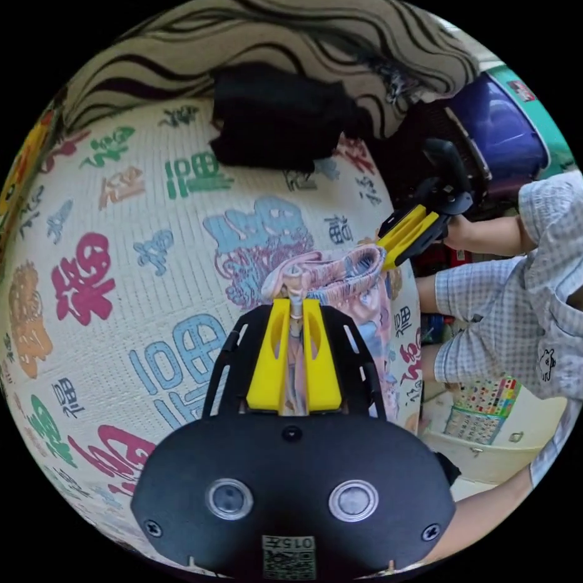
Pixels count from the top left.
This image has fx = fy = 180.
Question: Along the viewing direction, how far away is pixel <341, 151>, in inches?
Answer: 17.3 in

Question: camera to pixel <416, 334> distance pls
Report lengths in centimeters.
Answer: 55.5 cm

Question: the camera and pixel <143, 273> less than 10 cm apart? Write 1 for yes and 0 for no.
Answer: 0

